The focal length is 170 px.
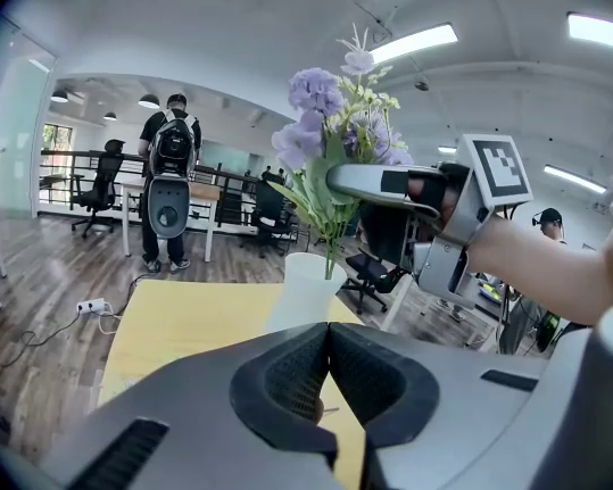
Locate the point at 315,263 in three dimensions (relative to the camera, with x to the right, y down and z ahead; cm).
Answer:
(1.3, 2.7, 24.9)

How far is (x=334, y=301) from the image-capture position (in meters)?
0.622

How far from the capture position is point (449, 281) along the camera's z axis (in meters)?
0.117

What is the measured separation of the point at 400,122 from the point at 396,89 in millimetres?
1311

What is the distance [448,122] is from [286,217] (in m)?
4.300

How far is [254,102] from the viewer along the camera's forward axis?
2388mm

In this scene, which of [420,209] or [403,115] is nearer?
[420,209]

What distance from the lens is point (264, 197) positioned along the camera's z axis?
266.9 cm

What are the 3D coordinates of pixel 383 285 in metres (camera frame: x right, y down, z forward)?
(0.867, 0.473, 1.798)

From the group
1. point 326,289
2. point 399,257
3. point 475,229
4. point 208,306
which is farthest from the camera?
point 208,306

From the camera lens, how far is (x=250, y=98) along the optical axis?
2.328 meters

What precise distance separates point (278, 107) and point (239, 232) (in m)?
2.373

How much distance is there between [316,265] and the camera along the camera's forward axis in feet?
0.811

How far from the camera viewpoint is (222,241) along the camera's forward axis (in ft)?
8.675

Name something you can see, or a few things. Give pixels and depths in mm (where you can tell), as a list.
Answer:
- vase (301, 289): 208 mm
- backpack (173, 143)

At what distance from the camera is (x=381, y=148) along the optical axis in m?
0.144

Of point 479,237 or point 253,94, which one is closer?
point 479,237

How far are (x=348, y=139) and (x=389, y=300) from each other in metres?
2.736
